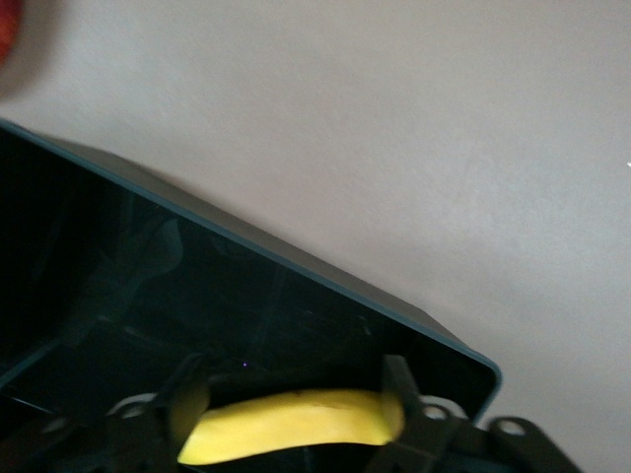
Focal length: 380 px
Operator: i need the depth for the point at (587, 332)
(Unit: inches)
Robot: 13.1 in or so.
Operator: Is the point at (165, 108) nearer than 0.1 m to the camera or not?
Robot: No
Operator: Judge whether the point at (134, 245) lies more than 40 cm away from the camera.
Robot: No
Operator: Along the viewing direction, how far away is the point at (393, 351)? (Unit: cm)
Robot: Depth: 32.4 cm.
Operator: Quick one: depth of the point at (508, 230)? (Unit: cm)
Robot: 31.1 cm from the camera.
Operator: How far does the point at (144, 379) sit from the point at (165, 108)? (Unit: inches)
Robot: About 8.6 in.
